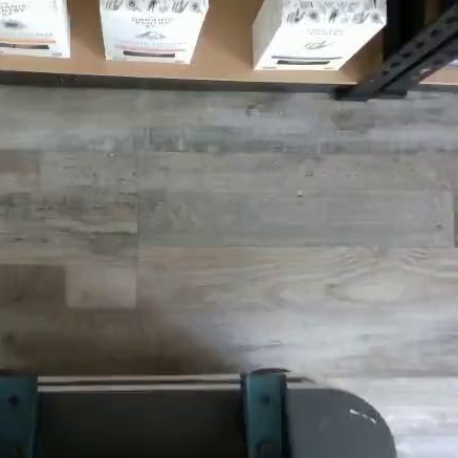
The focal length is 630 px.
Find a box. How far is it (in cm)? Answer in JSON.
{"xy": [153, 16], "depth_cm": 72.4}
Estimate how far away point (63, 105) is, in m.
0.958
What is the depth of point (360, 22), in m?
0.725
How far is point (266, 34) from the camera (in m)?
0.804
